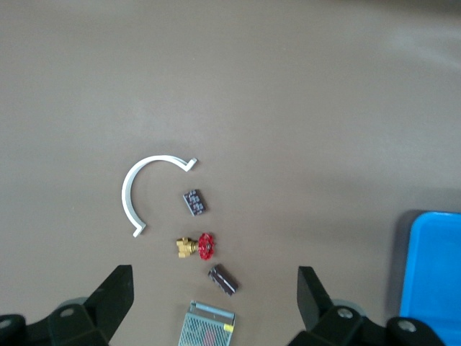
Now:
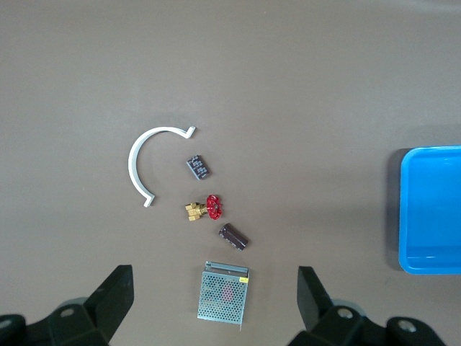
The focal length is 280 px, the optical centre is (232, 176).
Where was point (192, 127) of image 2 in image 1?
[193, 160]
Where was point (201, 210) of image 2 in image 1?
[192, 248]
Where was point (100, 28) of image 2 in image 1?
[111, 45]
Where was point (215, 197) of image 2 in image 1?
[209, 236]
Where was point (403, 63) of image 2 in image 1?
[425, 120]
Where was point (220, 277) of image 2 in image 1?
[204, 321]
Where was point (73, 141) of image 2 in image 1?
[69, 157]
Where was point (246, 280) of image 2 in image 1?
[231, 327]
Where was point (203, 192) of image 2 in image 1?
[197, 228]
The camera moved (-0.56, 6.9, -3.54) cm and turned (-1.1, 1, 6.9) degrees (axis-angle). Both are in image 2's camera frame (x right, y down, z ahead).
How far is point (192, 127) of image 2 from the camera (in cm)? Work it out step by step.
Same point in image 1: (193, 160)
Lens distortion: small
Without the rotation = (193, 160) rotated by (1.1, -1, -6.9) degrees = (186, 160)
Disparity in y = 160 - 127 = 33 px
Pixels from centre = 160 - 176 = -16 px
Depth = (focal length * move down - pixels from centre * move ahead) / disparity = (280 * 6.9 - (-16) * (-3.54)) / 33 = (1932 - 56.64) / 33 = 1875.36 / 33 = 56.8 cm
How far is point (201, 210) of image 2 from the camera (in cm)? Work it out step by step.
Same point in image 1: (192, 248)
Lens distortion: small
Without the rotation = (192, 248) rotated by (1.1, -1, -6.9) degrees = (196, 247)
Disparity in y = 247 - 210 = 37 px
Pixels from centre = 247 - 176 = 71 px
Depth = (focal length * move down - pixels from centre * move ahead) / disparity = (280 * 6.9 - 71 * (-3.54)) / 37 = (1932 - (-251.34)) / 37 = 2183.34 / 37 = 59.0 cm
